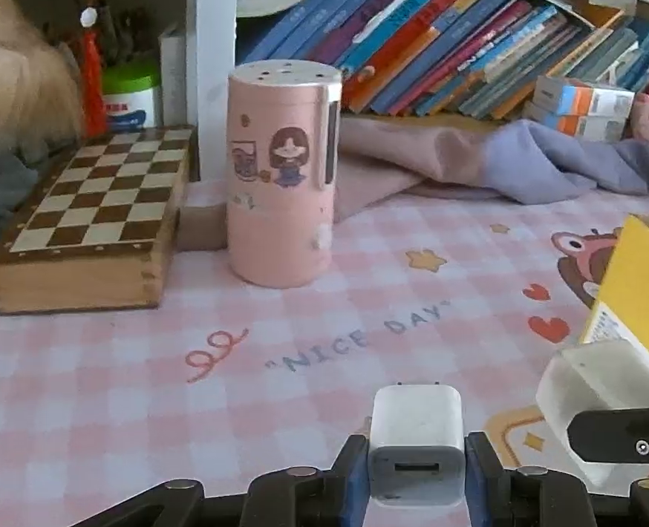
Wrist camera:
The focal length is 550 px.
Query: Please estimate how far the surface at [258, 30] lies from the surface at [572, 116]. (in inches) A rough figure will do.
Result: The distance separating the surface at [258, 30] and the surface at [572, 116] is roughly 16 in.
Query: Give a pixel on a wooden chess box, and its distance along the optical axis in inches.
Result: [97, 232], 16 in
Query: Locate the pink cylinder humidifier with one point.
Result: [283, 177]
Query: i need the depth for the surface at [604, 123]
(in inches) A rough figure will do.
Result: Measured from the camera, the surface at [604, 123] is 27 in away.
